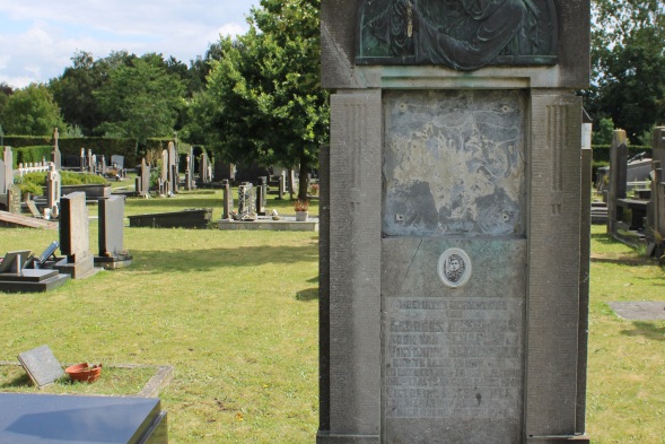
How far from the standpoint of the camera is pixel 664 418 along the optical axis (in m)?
6.69

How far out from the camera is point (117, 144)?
5580 cm

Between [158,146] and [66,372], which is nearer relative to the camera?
[66,372]

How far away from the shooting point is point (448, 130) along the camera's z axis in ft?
14.3

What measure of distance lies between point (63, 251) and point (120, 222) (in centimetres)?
197

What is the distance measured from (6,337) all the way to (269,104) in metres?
15.9

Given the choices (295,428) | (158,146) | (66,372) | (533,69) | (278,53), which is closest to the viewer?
(533,69)

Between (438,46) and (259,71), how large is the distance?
22595mm

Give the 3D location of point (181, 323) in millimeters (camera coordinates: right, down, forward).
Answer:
(-1874, 1273, 10695)

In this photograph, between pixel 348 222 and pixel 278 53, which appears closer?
pixel 348 222

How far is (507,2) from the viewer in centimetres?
418

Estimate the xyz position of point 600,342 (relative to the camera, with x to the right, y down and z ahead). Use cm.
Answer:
(306, 138, 931)

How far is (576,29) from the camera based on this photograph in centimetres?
414

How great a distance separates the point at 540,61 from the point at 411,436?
2.08 metres

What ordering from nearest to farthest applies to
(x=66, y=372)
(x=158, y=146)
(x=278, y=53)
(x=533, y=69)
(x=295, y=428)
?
(x=533, y=69) < (x=295, y=428) < (x=66, y=372) < (x=278, y=53) < (x=158, y=146)

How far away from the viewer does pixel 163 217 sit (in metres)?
23.4

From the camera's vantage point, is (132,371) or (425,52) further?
(132,371)

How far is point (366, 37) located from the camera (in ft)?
14.0

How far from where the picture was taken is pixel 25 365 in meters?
7.86

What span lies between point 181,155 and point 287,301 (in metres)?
33.0

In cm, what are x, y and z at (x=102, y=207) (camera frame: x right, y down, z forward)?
(-414, -26, 1572)

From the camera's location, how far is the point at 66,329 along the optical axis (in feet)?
34.3

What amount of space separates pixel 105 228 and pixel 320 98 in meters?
11.2
